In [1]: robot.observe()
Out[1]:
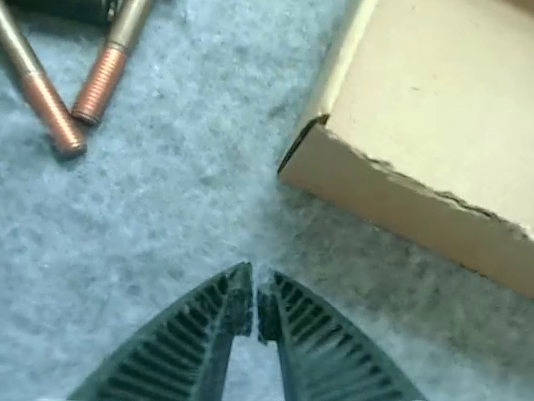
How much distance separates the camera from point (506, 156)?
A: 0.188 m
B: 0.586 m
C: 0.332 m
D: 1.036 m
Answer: A
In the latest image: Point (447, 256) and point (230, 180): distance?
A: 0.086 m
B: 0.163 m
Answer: A
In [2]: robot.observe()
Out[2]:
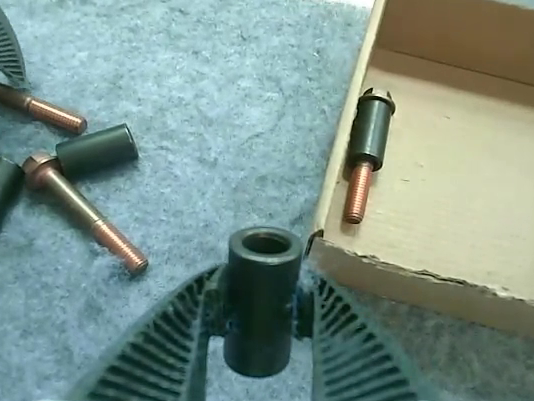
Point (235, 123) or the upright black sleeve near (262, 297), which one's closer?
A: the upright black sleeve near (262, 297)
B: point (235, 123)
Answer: A
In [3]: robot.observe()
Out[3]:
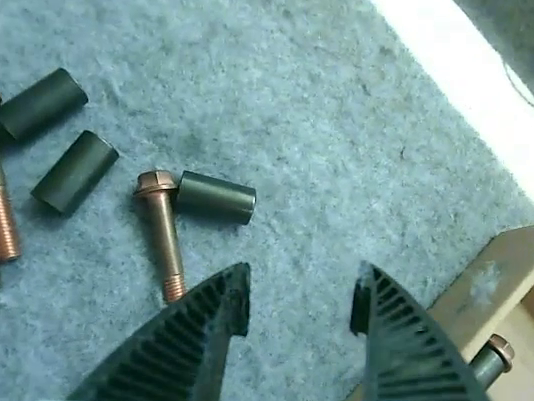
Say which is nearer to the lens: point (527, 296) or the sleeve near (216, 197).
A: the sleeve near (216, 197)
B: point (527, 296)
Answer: A
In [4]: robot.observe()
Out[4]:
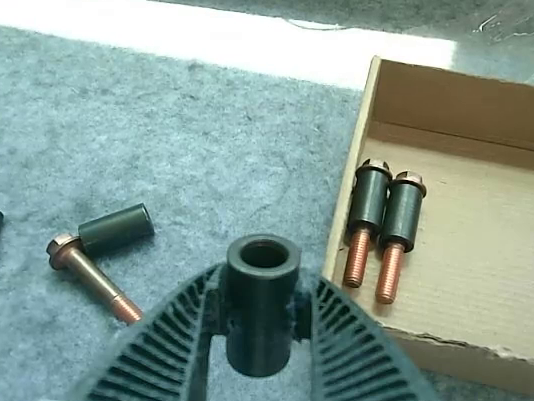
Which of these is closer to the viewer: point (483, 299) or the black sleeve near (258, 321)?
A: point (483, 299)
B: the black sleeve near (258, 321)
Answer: B
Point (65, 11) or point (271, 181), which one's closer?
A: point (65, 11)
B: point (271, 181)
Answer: B
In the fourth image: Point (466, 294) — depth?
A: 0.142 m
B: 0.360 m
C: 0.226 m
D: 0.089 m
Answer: C
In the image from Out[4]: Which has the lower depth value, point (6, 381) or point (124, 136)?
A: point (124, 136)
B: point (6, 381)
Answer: B
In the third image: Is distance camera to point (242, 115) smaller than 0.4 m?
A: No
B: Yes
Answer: B
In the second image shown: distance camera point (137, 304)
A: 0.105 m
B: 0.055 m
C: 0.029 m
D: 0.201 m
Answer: D
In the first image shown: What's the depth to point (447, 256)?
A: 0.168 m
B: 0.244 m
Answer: A
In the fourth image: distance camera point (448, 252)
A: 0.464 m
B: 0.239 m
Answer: B
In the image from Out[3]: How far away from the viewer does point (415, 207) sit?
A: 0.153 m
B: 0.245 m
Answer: B
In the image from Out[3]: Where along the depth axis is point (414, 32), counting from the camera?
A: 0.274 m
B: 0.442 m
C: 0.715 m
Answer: A
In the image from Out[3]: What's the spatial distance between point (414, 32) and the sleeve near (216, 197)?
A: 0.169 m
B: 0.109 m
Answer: A
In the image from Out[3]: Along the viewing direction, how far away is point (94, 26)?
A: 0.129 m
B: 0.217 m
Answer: B
